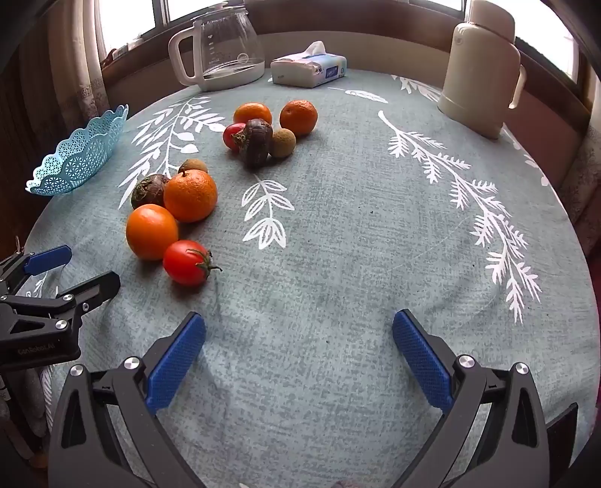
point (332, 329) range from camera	10.7 cm.
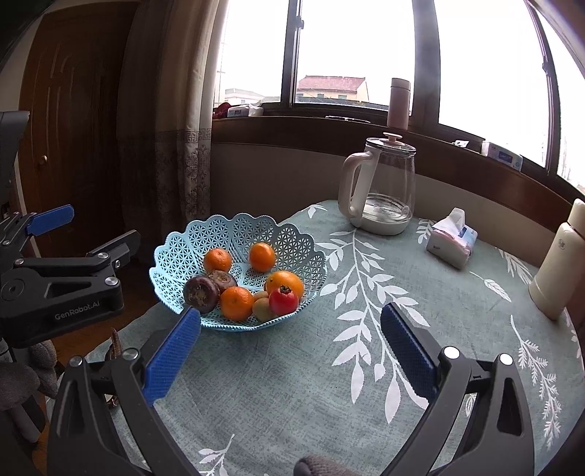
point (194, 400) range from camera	15.4 cm.
